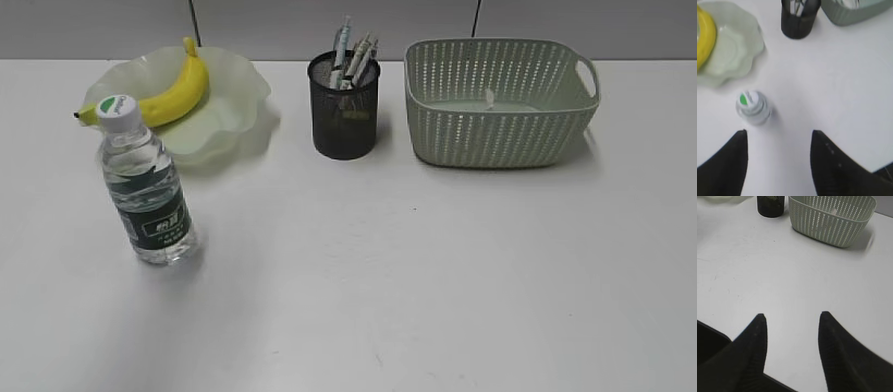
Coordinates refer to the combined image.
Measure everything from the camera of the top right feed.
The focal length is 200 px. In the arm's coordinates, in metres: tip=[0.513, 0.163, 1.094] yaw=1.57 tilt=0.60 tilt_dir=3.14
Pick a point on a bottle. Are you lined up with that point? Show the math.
Bottle: pixel (753, 107)
Going straight down, the gripper lands at: (775, 138)
Offset right in the image ≈ -0.033 m
Offset up in the image ≈ 0.044 m
Image right, in the arm's axes = (cos(yaw), sin(yaw)) = (cos(1.57), sin(1.57)) = (0.001, 1.000)
Image up, in the arm's axes = (-sin(yaw), cos(yaw)) = (-1.000, 0.001)
Move = offset right × image right + offset up × image up = -0.033 × (0.001, 1.000) + 0.044 × (-1.000, 0.001) = (-0.044, -0.033) m
Target = tip + move = (0.513, 0.163) + (-0.044, -0.033) = (0.469, 0.130) m
Length of the move = √((-0.044)² + (-0.033)²) = 0.055 m
Lined up (within 0.02 m)? 0.055 ≥ 0.02, so no
